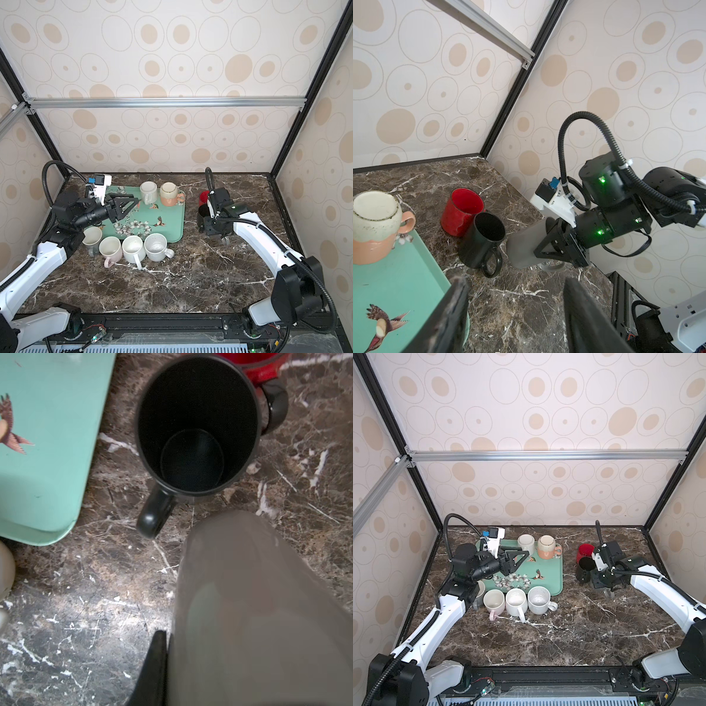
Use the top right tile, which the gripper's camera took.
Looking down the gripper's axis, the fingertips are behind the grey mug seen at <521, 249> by 24.7 centimeters.
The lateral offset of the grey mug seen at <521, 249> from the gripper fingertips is 1.6 centimeters right.
